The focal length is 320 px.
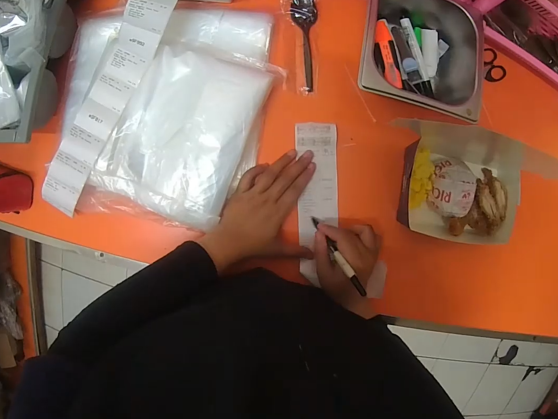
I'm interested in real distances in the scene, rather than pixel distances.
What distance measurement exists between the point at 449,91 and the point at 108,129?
1.601 ft

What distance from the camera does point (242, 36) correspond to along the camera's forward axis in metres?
0.399

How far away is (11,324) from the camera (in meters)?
1.004

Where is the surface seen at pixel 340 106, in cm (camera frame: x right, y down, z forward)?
(8.5, -14.5, 43.2)

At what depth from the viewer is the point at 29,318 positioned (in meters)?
1.188

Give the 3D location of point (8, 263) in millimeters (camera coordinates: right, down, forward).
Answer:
(-1346, 226, 1160)

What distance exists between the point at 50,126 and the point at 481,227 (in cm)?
70.7

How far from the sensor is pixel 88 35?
1.308 feet

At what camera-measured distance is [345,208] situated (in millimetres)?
447

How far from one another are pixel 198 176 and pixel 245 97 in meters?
0.116

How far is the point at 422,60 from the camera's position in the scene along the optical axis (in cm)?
39.5

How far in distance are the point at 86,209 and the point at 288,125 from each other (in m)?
0.322

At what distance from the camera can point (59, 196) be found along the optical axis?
39.4 centimetres

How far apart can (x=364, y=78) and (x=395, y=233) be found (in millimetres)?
222

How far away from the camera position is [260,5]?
1.328 feet

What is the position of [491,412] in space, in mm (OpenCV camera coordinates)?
(1355, 1240, 1397)

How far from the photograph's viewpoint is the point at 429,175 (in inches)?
16.49
